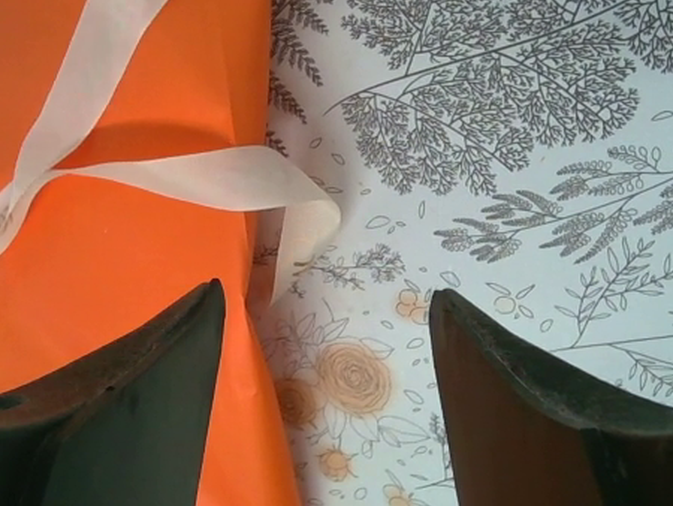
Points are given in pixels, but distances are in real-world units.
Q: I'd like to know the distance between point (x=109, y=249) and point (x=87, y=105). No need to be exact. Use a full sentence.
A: Point (x=109, y=249) and point (x=87, y=105) sit about 65 millimeters from each other.
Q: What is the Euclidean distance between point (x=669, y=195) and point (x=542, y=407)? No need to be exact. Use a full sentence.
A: The real-world distance between point (x=669, y=195) and point (x=542, y=407) is approximately 161 millimeters.
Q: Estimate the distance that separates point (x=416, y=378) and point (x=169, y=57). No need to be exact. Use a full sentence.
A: The direct distance between point (x=416, y=378) and point (x=169, y=57) works out to 172 millimeters.
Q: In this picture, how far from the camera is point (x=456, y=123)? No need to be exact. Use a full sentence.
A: Judging by eye, point (x=456, y=123) is 225 millimeters from the camera.
